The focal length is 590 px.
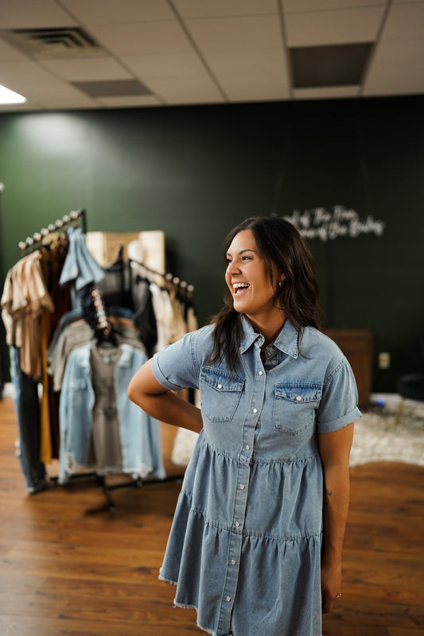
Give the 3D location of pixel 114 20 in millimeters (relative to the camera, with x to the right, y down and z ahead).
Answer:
(-581, -1783, 3549)

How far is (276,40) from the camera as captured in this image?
3900mm

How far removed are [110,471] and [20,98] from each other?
361 centimetres

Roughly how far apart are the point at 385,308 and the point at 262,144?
2064mm

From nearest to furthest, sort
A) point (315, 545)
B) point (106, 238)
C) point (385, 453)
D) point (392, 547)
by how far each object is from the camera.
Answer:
point (315, 545) < point (392, 547) < point (385, 453) < point (106, 238)

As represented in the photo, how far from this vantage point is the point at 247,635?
145 cm

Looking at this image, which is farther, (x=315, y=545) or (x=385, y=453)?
(x=385, y=453)

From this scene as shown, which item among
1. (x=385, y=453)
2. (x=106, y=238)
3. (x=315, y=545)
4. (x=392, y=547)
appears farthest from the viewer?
(x=106, y=238)

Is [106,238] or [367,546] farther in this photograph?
[106,238]

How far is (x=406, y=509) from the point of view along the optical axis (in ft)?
11.9

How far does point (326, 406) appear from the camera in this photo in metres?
1.39

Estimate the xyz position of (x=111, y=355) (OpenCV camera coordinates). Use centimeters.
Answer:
(-59, 22, 350)

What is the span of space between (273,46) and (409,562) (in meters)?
3.31

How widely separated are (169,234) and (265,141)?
135cm

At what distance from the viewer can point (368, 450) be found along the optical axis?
15.0ft

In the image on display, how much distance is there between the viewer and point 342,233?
19.5 ft

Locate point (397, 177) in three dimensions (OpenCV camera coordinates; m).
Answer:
(1.82, -1.38, 5.82)

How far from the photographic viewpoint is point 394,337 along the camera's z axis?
6.01 meters

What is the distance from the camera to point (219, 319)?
1503 mm

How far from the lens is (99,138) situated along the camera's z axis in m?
6.16

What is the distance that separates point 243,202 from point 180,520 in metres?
4.82

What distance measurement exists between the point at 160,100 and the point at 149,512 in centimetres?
389

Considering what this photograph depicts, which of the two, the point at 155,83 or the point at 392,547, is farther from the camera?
the point at 155,83
